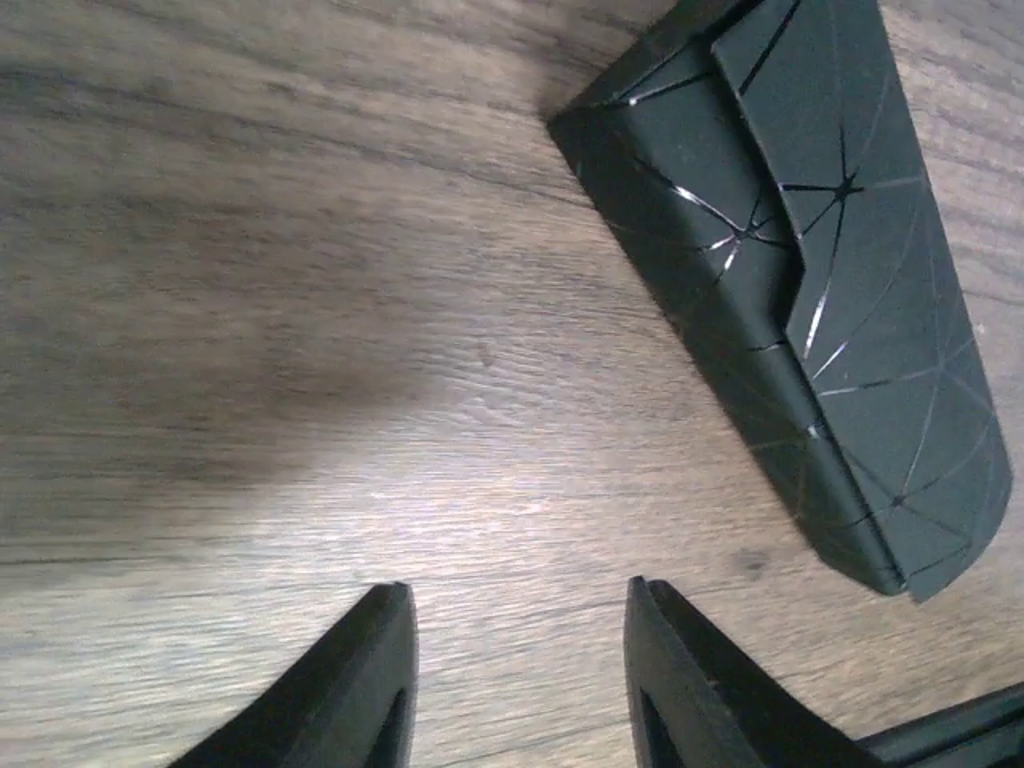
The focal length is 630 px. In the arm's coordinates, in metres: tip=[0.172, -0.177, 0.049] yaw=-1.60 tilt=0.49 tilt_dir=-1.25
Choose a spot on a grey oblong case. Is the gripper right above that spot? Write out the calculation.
Grey oblong case: at (744, 151)
Spot straight below the gripper: (427, 501)
Gap right in the picture: about 0.048 m
Gap up in the picture: about 0.068 m
Picture right, in the arm's axes = (cos(yaw), sin(yaw)) = (cos(-1.60), sin(-1.60)) = (-0.029, -1.000)
Picture up, in the arm's axes = (-sin(yaw), cos(yaw)) = (1.000, -0.029)
Move = gap right * picture right + gap up * picture up = 0.048 * (-0.029, -1.000) + 0.068 * (1.000, -0.029) = (0.067, -0.050) m
Target = tip + move = (0.172, -0.177) + (0.067, -0.050) = (0.239, -0.227) m
Distance to move = sqrt(0.067^2 + (-0.050)^2) = 0.084 m
Lined up (within 0.02 m)? 0.084 >= 0.02, so no
